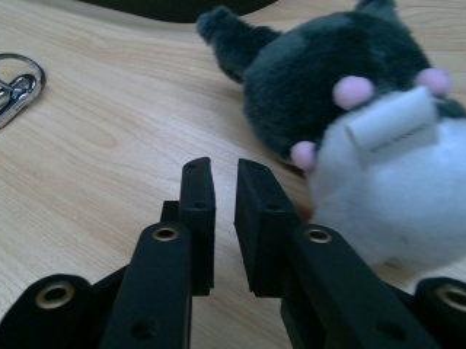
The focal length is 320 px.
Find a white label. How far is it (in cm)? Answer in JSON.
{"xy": [392, 128], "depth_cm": 8.0}
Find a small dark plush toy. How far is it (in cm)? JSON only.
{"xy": [428, 178], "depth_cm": 7.8}
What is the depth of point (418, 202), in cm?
8.0
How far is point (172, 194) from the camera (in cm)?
14.1
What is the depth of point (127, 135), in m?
0.16
